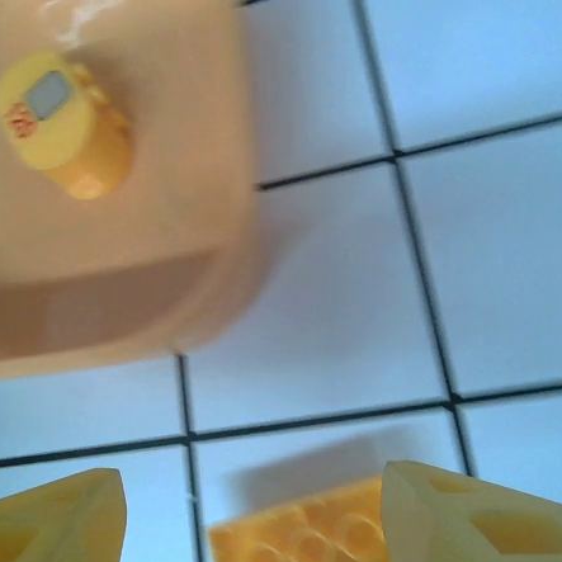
Suppose a haze effect is added that grows stronger toward the bottom of the picture; which of the yellow round lego at [62, 121] or the orange brick at [301, 558] looks hazier?
Answer: the orange brick
If you trim the photo inward from its left edge, which gets cut off first, the orange brick at [301, 558] or the yellow round lego at [62, 121]?
Answer: the yellow round lego
To drag a cursor across this photo from the yellow round lego at [62, 121] to the orange brick at [301, 558], which way would you move the mouse, left or right?
Answer: right
Moving your eyes upward from the bottom of the picture, which do you hit first: the yellow round lego at [62, 121] or the orange brick at [301, 558]?
Answer: the orange brick
